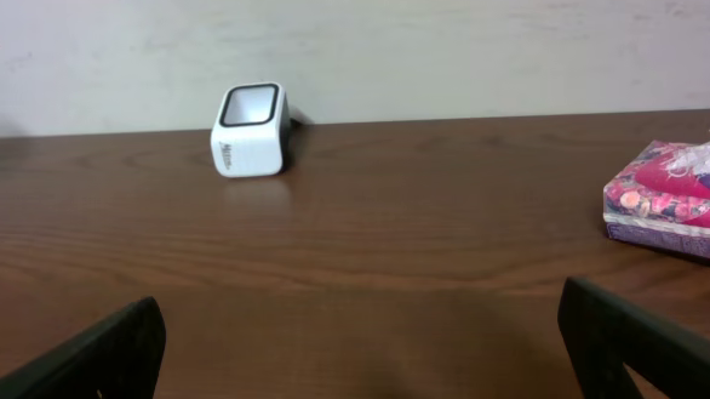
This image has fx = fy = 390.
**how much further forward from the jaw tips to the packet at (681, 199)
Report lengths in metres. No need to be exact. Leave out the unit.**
0.19

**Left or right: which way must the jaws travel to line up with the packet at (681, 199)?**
right

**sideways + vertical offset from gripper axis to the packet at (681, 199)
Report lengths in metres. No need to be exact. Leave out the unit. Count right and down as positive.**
(0.25, 0.06)

